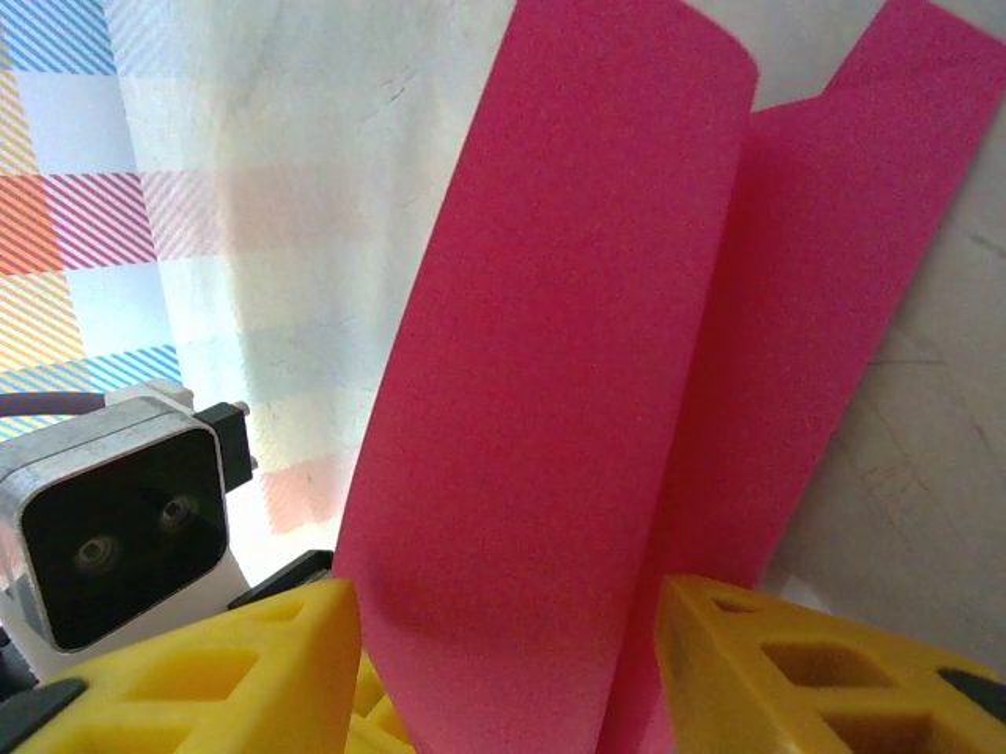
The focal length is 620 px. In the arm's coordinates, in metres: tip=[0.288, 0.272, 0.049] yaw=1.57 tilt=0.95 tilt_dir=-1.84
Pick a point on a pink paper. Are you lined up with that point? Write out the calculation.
Pink paper: at (519, 443)
Spot straight below the gripper: (518, 606)
Offset right in the picture ≈ -0.002 m
Offset up in the picture ≈ 0.026 m
Picture right, in the arm's axes = (cos(yaw), sin(yaw)) = (cos(1.57), sin(1.57)) = (0.001, 1.000)
Picture up, in the arm's axes = (-sin(yaw), cos(yaw)) = (-1.000, 0.001)
Move = offset right × picture right + offset up × picture up = -0.002 × (0.001, 1.000) + 0.026 × (-1.000, 0.001) = (-0.026, -0.002) m
New position = tip + move = (0.288, 0.272) + (-0.026, -0.002) = (0.262, 0.270) m
Distance to move = √((-0.026)² + (-0.002)²) = 0.026 m
Lined up (within 0.02 m)? 0.026 ≥ 0.02, so no
